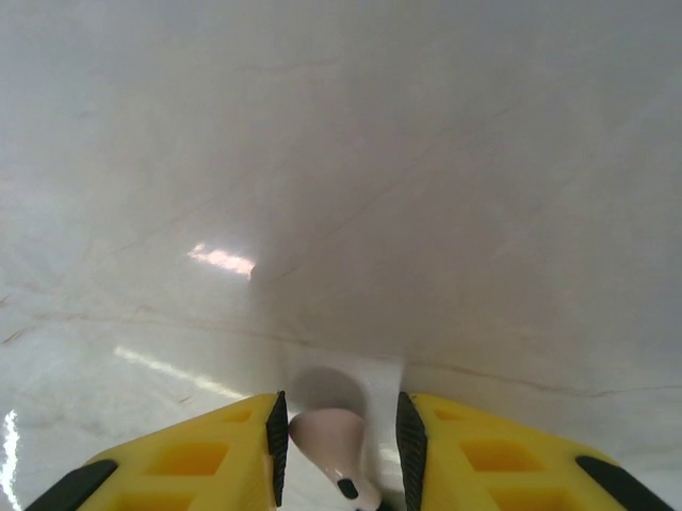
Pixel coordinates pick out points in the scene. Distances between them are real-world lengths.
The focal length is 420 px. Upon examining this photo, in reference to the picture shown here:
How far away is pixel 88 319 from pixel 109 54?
0.06 meters

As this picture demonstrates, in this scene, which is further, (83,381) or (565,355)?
(83,381)

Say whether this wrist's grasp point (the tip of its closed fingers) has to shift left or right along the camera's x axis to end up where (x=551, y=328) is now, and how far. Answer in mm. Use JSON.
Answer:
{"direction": "right", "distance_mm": 39}

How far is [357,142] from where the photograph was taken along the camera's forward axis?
71 millimetres

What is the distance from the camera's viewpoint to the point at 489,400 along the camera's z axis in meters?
0.09

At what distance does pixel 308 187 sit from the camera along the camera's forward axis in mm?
76

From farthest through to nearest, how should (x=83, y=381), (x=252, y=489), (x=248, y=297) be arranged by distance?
(x=83, y=381), (x=248, y=297), (x=252, y=489)

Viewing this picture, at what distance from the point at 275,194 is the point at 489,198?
3.8 centimetres

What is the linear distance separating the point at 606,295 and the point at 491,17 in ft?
0.17

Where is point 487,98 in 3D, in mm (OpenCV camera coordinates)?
(23, -25, 64)

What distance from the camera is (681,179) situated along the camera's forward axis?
0.06m

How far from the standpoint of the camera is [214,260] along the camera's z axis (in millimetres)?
85

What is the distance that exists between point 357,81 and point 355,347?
0.05m

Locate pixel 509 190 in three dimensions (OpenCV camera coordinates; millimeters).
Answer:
(29, -11, 69)

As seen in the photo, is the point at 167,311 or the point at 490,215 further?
the point at 167,311

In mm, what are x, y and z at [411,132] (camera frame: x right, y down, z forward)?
(12, -20, 69)

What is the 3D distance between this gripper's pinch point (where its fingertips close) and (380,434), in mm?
11

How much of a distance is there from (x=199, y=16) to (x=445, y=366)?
3.07 inches

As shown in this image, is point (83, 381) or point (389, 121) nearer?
point (389, 121)

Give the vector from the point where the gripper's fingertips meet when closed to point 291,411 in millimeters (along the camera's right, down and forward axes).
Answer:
(-12, 1, 5)

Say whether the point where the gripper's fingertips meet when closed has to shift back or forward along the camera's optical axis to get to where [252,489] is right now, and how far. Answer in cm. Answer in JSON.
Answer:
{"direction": "back", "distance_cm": 3.0}

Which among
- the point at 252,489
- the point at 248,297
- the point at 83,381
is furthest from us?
the point at 83,381

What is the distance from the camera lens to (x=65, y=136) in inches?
3.17

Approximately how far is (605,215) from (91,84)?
92 millimetres

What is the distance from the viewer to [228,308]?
9.0cm

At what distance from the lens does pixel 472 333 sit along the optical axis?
0.266 ft

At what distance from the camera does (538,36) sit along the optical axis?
6.0 centimetres
